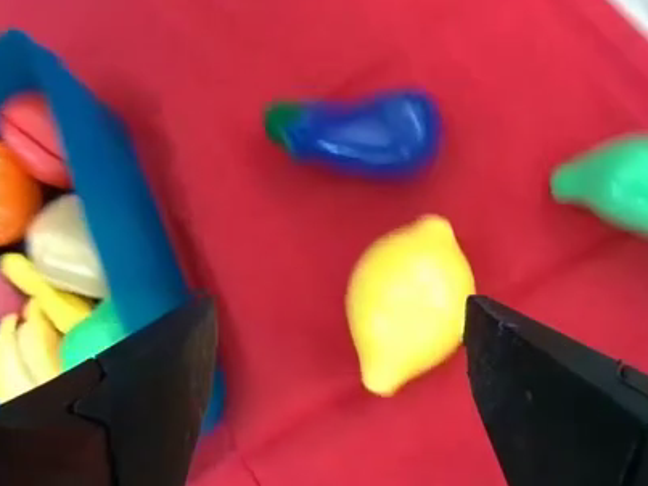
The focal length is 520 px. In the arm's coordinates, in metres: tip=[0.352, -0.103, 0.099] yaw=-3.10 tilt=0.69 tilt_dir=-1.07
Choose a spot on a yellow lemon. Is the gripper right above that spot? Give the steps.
Yellow lemon: at (410, 285)
Going straight down, the gripper lands at: (395, 336)
Gap right in the picture ≈ 0.007 m
Gap up in the picture ≈ 0.016 m
Picture right, in the arm's axes = (cos(yaw), sin(yaw)) = (cos(-3.10), sin(-3.10)) = (-0.999, -0.042)
Picture up, in the arm's axes = (-sin(yaw), cos(yaw)) = (0.042, -0.999)
Move = gap right * picture right + gap up * picture up = 0.007 * (-0.999, -0.042) + 0.016 * (0.042, -0.999) = (-0.006, -0.016) m
Target = tip + move = (0.352, -0.103) + (-0.006, -0.016) = (0.346, -0.119) m
Length of the move = sqrt((-0.006)^2 + (-0.016)^2) = 0.017 m
Lined up (within 0.02 m)? 0.017 < 0.02, so yes
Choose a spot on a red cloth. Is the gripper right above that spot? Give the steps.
Red cloth: at (203, 24)
Going straight down, the gripper lands at: (395, 336)
Gap right in the picture ≈ -0.092 m
Gap up in the picture ≈ 0.156 m
Picture right, in the arm's axes = (cos(yaw), sin(yaw)) = (cos(-3.10), sin(-3.10)) = (-0.999, -0.042)
Picture up, in the arm's axes = (-sin(yaw), cos(yaw)) = (0.042, -0.999)
Move = gap right * picture right + gap up * picture up = -0.092 * (-0.999, -0.042) + 0.156 * (0.042, -0.999) = (0.098, -0.152) m
Target = tip + move = (0.352, -0.103) + (0.098, -0.152) = (0.450, -0.255) m
Length of the move = sqrt(0.098^2 + (-0.152)^2) = 0.181 m
Lined up (within 0.02 m)? 0.181 >= 0.02, so no
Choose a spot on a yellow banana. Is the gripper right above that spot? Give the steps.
Yellow banana: at (63, 306)
Going straight down, the gripper lands at: (395, 336)
Gap right in the picture ≈ -0.147 m
Gap up in the picture ≈ 0.017 m
Picture right, in the arm's axes = (cos(yaw), sin(yaw)) = (cos(-3.10), sin(-3.10)) = (-0.999, -0.042)
Picture up, in the arm's axes = (-sin(yaw), cos(yaw)) = (0.042, -0.999)
Move = gap right * picture right + gap up * picture up = -0.147 * (-0.999, -0.042) + 0.017 * (0.042, -0.999) = (0.148, -0.011) m
Target = tip + move = (0.352, -0.103) + (0.148, -0.011) = (0.500, -0.114) m
Length of the move = sqrt(0.148^2 + (-0.011)^2) = 0.148 m
Lined up (within 0.02 m)? 0.148 >= 0.02, so no
